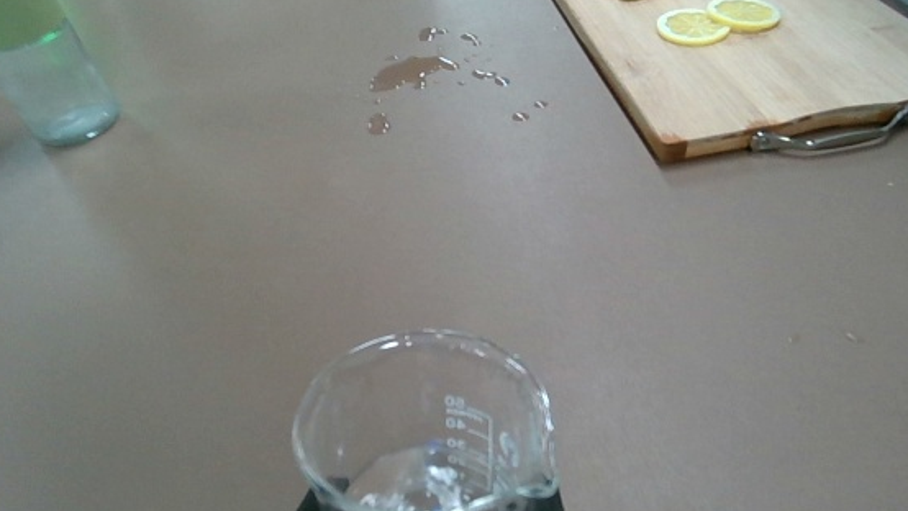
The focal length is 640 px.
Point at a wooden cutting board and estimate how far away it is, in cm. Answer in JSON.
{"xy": [843, 61], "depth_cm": 45.8}
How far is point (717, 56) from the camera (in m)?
0.480
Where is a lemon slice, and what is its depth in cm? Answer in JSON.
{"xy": [690, 28], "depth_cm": 50.8}
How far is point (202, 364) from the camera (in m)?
0.343
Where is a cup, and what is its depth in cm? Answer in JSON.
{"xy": [423, 431], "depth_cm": 19.7}
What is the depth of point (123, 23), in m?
0.700
